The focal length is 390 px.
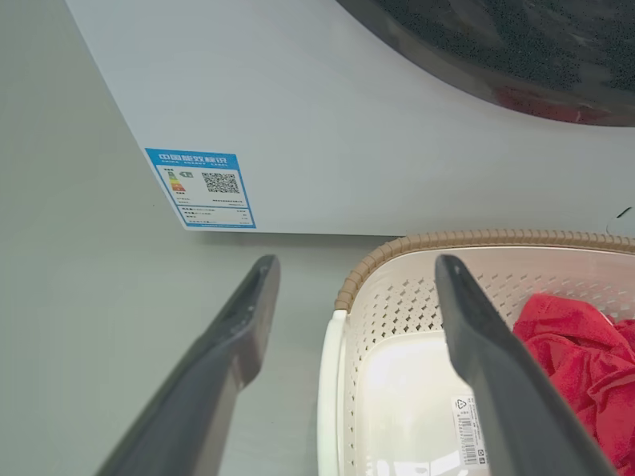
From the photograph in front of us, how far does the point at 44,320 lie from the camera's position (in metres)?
0.383

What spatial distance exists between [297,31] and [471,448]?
32.5 cm

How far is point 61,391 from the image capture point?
35.0 centimetres

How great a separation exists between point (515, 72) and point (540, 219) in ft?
0.660

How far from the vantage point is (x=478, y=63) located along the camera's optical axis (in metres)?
0.188

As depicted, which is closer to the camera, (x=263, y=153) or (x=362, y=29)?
(x=362, y=29)

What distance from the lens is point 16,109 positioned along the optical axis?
526 millimetres

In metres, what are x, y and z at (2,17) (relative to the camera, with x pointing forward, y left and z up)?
(0.640, 0.508, 0.356)

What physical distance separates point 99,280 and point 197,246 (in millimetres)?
96

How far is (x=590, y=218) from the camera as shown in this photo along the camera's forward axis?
343 mm

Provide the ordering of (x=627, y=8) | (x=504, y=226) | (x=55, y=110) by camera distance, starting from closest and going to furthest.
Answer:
(x=627, y=8)
(x=504, y=226)
(x=55, y=110)

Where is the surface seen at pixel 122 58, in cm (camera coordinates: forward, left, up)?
(23.5, 11.4, 10.5)

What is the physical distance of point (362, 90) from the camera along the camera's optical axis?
0.782 ft

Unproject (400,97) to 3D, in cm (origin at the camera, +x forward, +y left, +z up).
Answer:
(24.0, -5.2, 8.8)

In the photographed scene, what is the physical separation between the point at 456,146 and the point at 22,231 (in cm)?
44.4

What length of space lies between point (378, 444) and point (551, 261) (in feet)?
0.644

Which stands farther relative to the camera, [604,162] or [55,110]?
[55,110]

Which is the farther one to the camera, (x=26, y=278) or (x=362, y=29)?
(x=26, y=278)

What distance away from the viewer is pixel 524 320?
31.0 centimetres

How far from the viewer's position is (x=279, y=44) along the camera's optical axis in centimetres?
21.8

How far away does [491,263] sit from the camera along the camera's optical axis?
27.4cm

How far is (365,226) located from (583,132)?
0.191 meters

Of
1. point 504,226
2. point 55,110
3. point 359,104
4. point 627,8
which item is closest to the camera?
point 627,8
